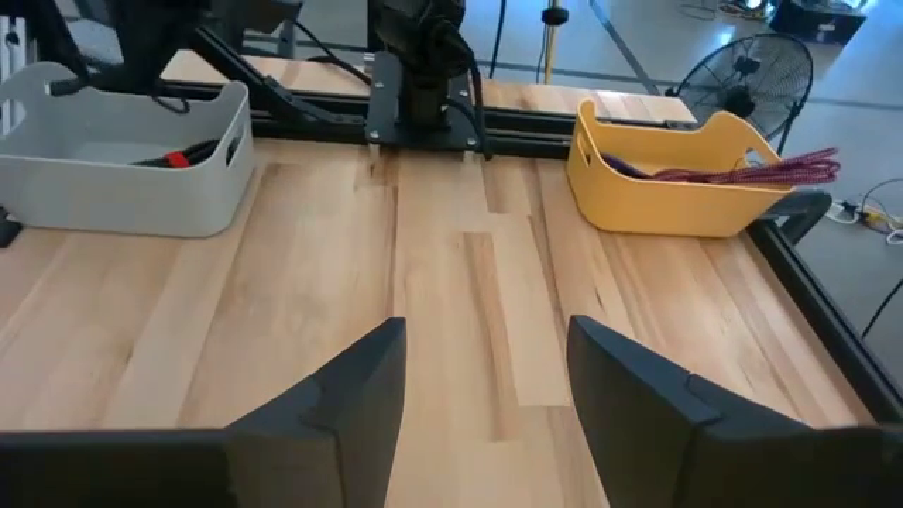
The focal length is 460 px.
Does the TCP fall short of the grey bin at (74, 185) after 200 mm along its heading?
Answer:
yes
Are my finger tips less than 300 mm off from the red strap?
Answer:
no
How far do I shift left or right to line up with the grey bin? A rough figure will do.
Answer:
left: 294 mm
